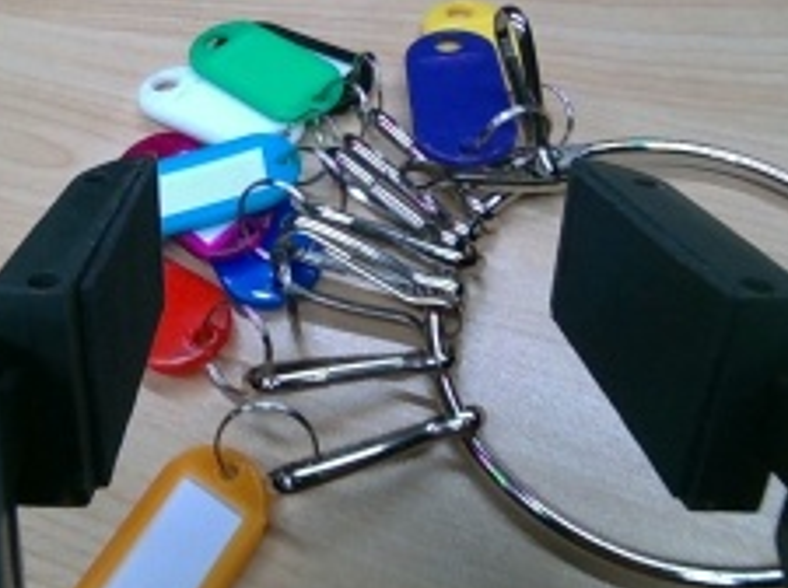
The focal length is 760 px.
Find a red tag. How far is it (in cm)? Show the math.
Pixel: (190, 334)
Endpoints: (184, 372), (200, 279)
Span in the image = √((200 - 184)² + (372 - 279)²) = 94 px
Actual span ≈ 1.9 cm
Distance from the camera = focal length × actual span / span in the image = 760 × 1.9 / 94 = 15.4 cm
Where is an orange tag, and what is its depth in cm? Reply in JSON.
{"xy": [176, 554], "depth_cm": 12.3}
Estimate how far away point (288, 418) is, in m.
0.139
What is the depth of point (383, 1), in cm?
21.0
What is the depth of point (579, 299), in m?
0.096
